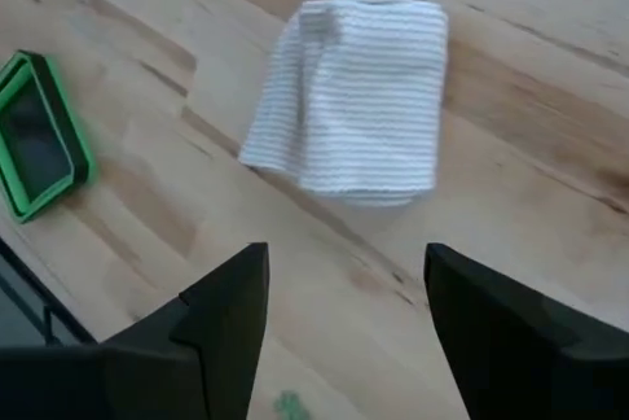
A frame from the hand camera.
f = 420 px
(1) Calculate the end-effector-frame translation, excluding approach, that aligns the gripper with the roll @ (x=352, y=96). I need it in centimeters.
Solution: The offset is 0.7 cm right and 3.0 cm up.
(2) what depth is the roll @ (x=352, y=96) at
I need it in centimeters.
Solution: Maybe 17.6 cm.
